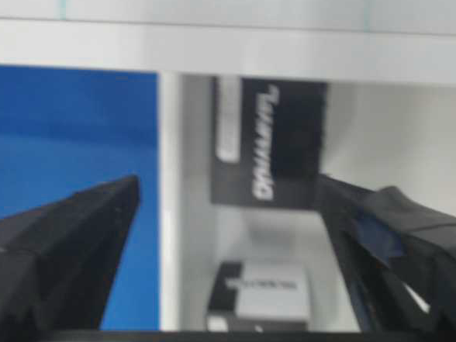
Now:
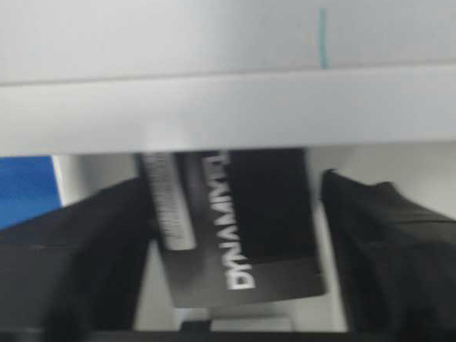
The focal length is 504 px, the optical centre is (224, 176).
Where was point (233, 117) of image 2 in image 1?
[311, 61]
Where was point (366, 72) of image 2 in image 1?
[393, 40]
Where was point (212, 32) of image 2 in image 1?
[306, 8]
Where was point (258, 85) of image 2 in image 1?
[329, 42]
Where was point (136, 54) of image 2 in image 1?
[259, 16]
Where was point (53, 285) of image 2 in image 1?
on the gripper
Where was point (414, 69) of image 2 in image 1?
[421, 41]
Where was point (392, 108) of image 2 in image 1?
[406, 63]
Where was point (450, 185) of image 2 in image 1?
[437, 163]
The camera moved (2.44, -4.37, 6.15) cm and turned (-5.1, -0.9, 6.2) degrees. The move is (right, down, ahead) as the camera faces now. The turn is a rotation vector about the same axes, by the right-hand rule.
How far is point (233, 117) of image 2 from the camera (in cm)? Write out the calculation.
Same point in image 1: (311, 61)
Lens distortion: small
Corrected for the turn = (311, 61) rotated by (5.1, 0.9, -6.2) degrees = (306, 3)
Parallax in y = 3 - 117 = -114 px
Pixels from centre = 3 - 176 = -173 px
Depth = (focal length × move down - pixels from centre × move ahead) / parallax = (504 × (-4.37) - (-173) × 6.15) / (-114) = (-2202.48 - (-1063.95)) / (-114) = -1138.53 / (-114) = 10.0 cm
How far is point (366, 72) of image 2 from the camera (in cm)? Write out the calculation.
Same point in image 1: (393, 40)
Lens distortion: small
Corrected for the turn = (393, 40) rotated by (5.1, 0.9, -6.2) degrees = (388, -29)
Parallax in y = -29 - 72 = -101 px
Pixels from centre = -29 - 176 = -205 px
Depth = (focal length × move down - pixels from centre × move ahead) / parallax = (504 × (-4.37) - (-205) × 6.15) / (-101) = (-2202.48 - (-1260.75)) / (-101) = -941.73 / (-101) = 9.3 cm
